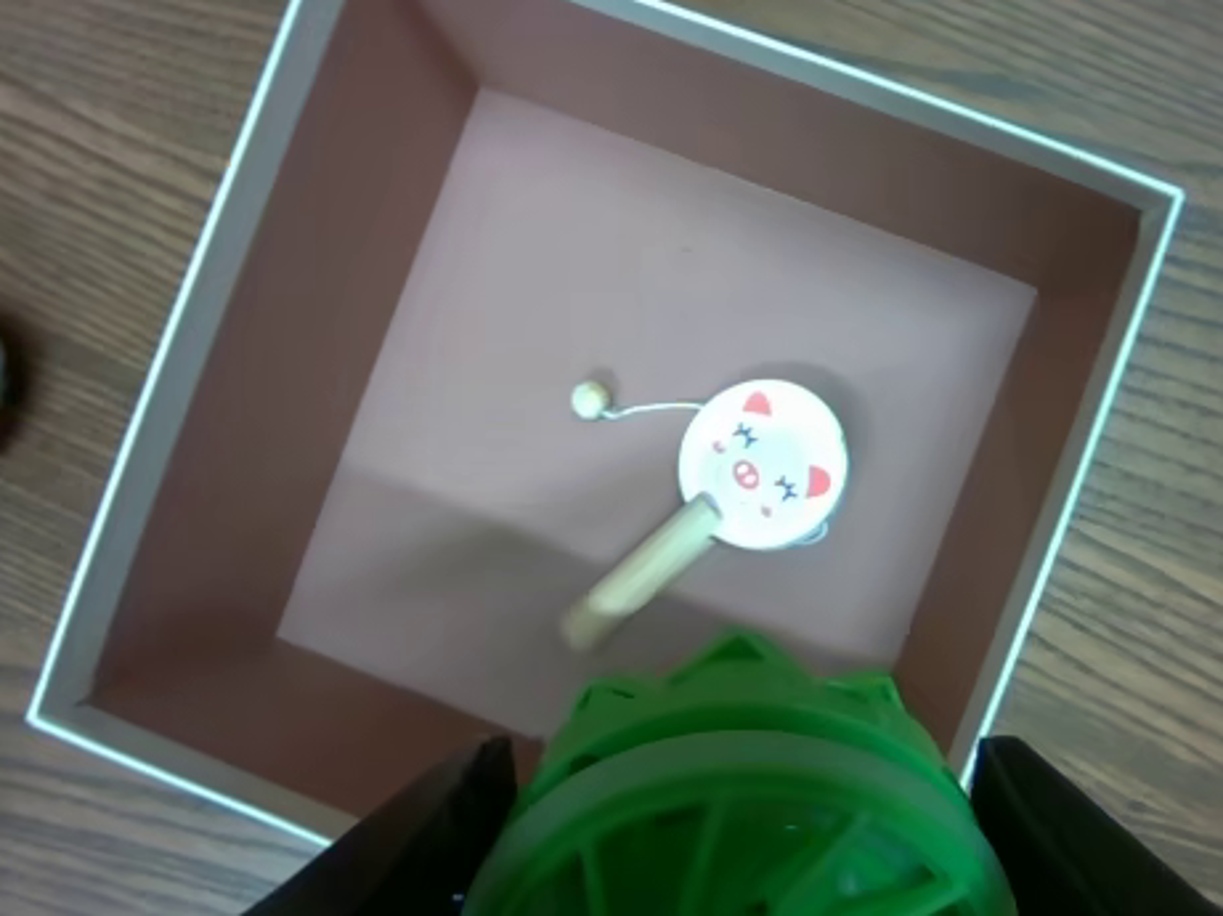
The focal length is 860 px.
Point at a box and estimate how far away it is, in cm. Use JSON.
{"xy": [561, 192], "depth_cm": 26.9}
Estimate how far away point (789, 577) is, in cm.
26.6
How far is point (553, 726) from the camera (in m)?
0.268
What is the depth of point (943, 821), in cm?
7.7
